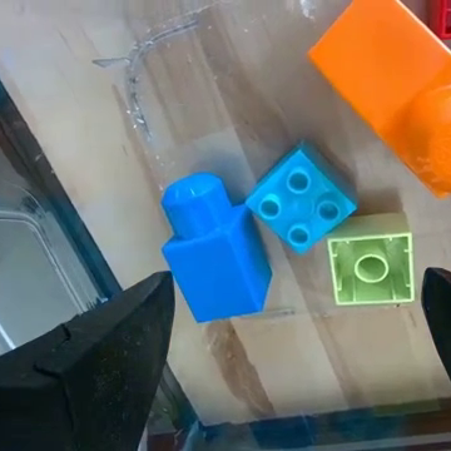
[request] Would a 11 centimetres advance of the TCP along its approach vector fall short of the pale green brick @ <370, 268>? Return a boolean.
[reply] false
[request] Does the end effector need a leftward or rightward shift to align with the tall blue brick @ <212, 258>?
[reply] left
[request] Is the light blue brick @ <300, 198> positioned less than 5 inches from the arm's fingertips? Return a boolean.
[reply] true
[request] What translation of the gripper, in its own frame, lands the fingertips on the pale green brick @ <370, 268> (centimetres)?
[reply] 3.0 centimetres right, then 2.0 centimetres down, then 5.5 centimetres forward
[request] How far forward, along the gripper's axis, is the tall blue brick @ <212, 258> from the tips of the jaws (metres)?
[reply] about 0.055 metres
